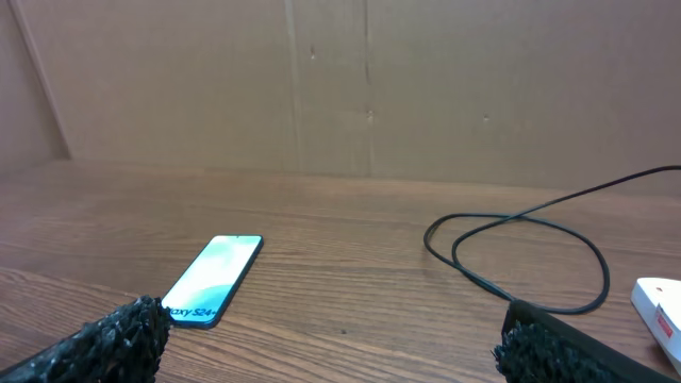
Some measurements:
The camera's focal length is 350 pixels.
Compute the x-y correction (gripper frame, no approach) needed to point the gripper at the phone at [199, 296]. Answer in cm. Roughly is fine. 15cm left, then 19cm down
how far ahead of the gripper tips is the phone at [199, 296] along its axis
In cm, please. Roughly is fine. around 22cm
